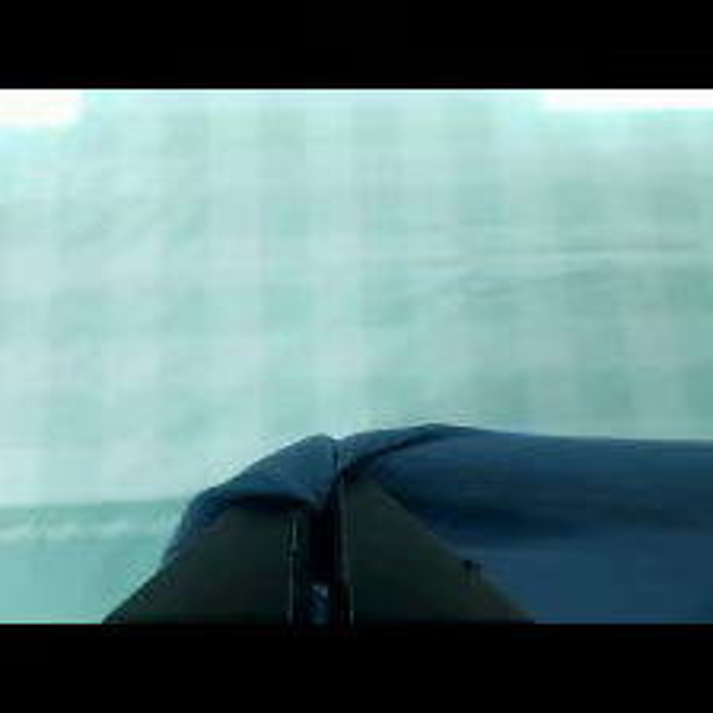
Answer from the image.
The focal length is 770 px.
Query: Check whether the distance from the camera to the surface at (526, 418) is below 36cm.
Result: No.
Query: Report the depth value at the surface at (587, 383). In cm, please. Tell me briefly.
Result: The surface at (587, 383) sits 56.3cm from the camera.
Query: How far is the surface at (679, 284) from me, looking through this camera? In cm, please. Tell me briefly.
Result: From where the picture was taken, the surface at (679, 284) is about 58.5cm away.
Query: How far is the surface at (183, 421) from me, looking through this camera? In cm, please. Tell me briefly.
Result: The depth of the surface at (183, 421) is 55.4cm.
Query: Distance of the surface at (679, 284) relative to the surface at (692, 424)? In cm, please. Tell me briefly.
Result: The vector from the surface at (692, 424) to the surface at (679, 284) has a length of 11.0cm.
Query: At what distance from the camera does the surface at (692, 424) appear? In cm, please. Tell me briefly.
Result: In this image, the depth of the surface at (692, 424) is roughly 55.4cm.
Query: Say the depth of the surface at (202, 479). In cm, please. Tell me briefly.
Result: Along the camera's viewing axis, the surface at (202, 479) is 53.9cm out.
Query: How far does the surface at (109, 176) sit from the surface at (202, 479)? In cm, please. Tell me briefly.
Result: The 3D distance between the surface at (202, 479) and the surface at (109, 176) comes to 25.1cm.
